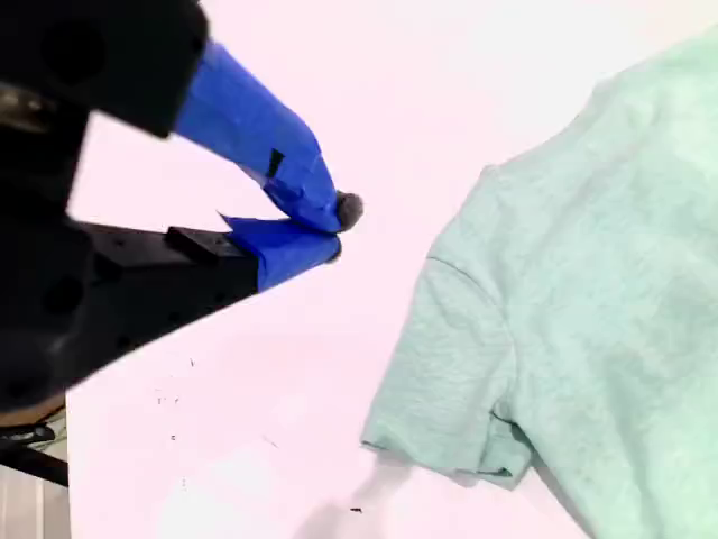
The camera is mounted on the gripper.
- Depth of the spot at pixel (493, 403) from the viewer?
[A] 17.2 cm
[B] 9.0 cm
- A
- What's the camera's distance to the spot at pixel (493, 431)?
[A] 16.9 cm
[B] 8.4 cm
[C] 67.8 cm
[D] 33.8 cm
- A
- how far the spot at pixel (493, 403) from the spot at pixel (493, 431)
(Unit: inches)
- 0.4 in
